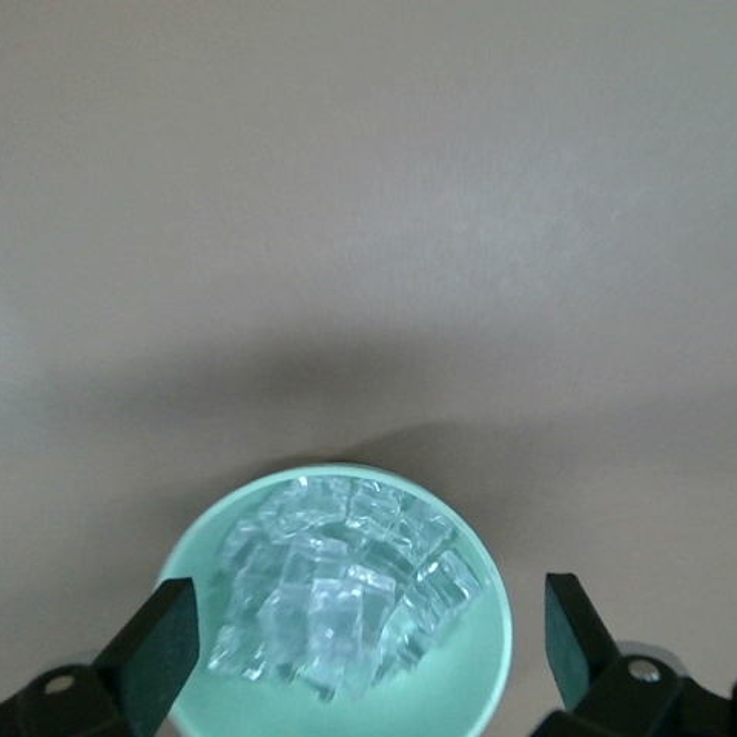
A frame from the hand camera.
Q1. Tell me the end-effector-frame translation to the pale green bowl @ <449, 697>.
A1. 2.7 cm to the right, 8.4 cm down and 7.0 cm forward.

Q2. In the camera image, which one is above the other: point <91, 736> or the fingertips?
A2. The fingertips.

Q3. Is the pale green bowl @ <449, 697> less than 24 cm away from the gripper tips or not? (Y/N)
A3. Y.

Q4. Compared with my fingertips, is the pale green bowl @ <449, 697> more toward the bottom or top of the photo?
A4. Bottom.

